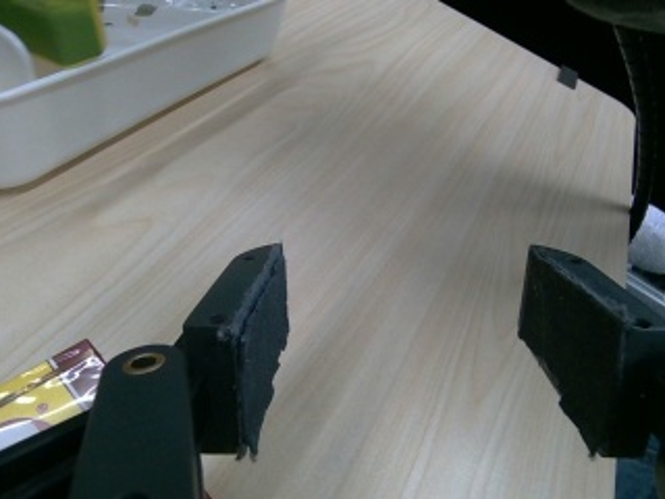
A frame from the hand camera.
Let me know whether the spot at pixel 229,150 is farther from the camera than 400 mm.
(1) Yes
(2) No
2
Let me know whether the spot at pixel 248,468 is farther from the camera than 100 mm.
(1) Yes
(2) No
1
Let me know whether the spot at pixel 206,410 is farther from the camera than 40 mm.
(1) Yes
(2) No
1
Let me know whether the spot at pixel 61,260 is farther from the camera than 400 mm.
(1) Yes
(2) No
2
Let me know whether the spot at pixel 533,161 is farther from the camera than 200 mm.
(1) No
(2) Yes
2
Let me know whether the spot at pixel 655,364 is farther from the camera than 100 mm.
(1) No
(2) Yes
1
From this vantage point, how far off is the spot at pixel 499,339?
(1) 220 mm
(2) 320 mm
1
